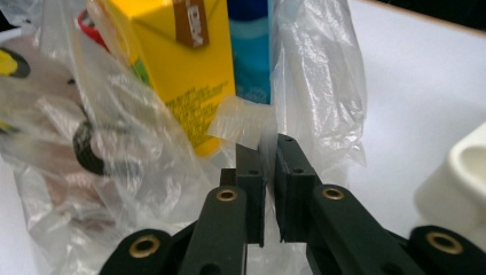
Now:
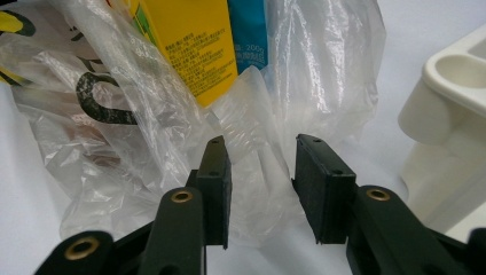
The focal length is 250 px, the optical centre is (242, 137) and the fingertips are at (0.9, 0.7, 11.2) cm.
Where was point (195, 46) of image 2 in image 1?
[196, 100]
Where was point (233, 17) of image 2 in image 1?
[236, 63]
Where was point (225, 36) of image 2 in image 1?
[228, 87]
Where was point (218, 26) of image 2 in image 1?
[221, 79]
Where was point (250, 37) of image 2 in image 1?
[253, 80]
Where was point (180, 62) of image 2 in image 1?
[180, 117]
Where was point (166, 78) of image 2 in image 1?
[166, 127]
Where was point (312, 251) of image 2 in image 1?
out of view
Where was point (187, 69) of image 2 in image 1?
[186, 122]
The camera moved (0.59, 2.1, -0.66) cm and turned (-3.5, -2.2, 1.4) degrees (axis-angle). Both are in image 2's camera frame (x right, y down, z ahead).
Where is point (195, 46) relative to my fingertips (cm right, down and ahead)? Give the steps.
Same point in image 1: (196, 100)
Lens distortion: small
With the camera's turn undone = (196, 100) rotated by (3.5, 2.2, -1.4) degrees = (204, 86)
Parallax in y = 86 - 46 = 40 px
Pixels from centre = 86 - 137 = -51 px
Depth = (focal length * move down - pixels from centre * move ahead) / parallax = (250 * 2.1 - (-51) * (-0.66)) / 40 = (525 - 33.66) / 40 = 491.34 / 40 = 12.3 cm
Right of the camera = (x - centre x) * depth / focal length = (195 - 242) * 12.3 / 250 = -2.3 cm
Down from the camera = (y - centre y) * depth / focal length = (46 - 137) * 12.3 / 250 = -4.5 cm
Offset = (right, down, depth) - fingertips = (-2.3, -4.5, 12.3) - (0.9, 0.7, 11.2) = (-3.2, -5.2, 1.1) cm
Between the fingers? no
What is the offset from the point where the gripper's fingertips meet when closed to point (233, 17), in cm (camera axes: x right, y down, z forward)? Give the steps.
Same point in image 1: (236, 63)
Lens distortion: small
With the camera's turn undone = (236, 63) rotated by (3.5, 2.2, -1.4) degrees = (244, 46)
Parallax in y = 46 - 17 = 29 px
Pixels from centre = 46 - 137 = -91 px
Depth = (focal length * move down - pixels from centre * move ahead) / parallax = (250 * 2.1 - (-91) * (-0.66)) / 29 = (525 - 60.06) / 29 = 464.94 / 29 = 16.0 cm
Right of the camera = (x - centre x) * depth / focal length = (233 - 242) * 16.0 / 250 = -0.6 cm
Down from the camera = (y - centre y) * depth / focal length = (17 - 137) * 16.0 / 250 = -7.7 cm
Offset = (right, down, depth) - fingertips = (-0.6, -7.7, 16.0) - (0.9, 0.7, 11.2) = (-1.5, -8.4, 4.8) cm
Between the fingers? no
